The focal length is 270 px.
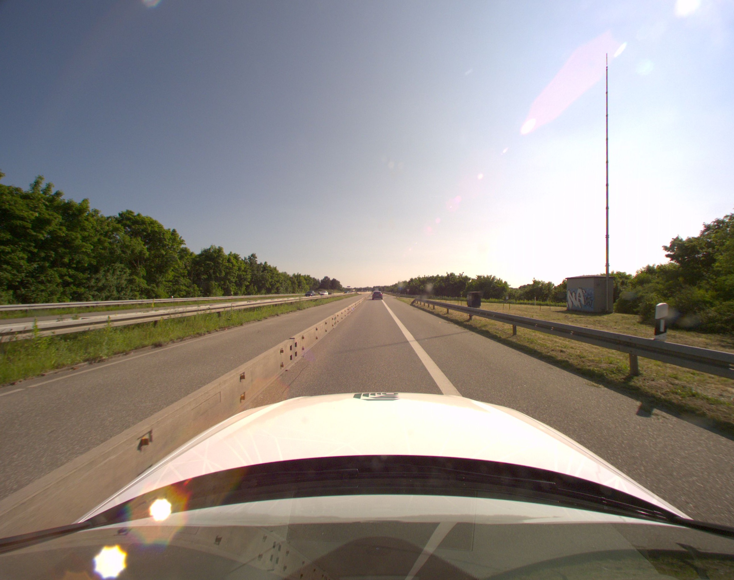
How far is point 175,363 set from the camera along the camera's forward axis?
5.98 meters

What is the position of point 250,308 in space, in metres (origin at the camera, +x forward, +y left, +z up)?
(18.56, 8.22, -1.36)

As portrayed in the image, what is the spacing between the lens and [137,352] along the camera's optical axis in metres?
7.21

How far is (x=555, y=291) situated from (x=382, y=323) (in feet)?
143

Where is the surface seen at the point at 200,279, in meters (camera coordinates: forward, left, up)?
(45.71, 28.66, 1.49)

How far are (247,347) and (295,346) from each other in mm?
2525

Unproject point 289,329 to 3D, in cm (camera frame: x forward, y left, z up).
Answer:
(1127, 339, -165)

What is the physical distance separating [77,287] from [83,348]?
24.7 meters

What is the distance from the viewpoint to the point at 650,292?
53.3 feet

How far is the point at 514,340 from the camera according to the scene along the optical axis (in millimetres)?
7779

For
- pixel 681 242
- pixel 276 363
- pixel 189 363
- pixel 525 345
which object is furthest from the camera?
pixel 681 242

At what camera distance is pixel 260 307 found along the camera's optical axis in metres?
18.3

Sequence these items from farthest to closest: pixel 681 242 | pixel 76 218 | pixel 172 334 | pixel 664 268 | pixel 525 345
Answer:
pixel 76 218, pixel 664 268, pixel 681 242, pixel 172 334, pixel 525 345

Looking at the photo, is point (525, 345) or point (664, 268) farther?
point (664, 268)

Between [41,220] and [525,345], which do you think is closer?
[525,345]

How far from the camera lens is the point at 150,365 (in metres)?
5.85

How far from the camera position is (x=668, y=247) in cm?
1904

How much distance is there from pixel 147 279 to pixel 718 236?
43.7 meters

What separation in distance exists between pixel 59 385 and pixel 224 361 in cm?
250

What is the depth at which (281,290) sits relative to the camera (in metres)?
74.9

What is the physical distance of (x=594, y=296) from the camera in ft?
71.1

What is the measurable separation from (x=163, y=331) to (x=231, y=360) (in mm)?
4431

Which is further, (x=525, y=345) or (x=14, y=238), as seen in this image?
(x=14, y=238)
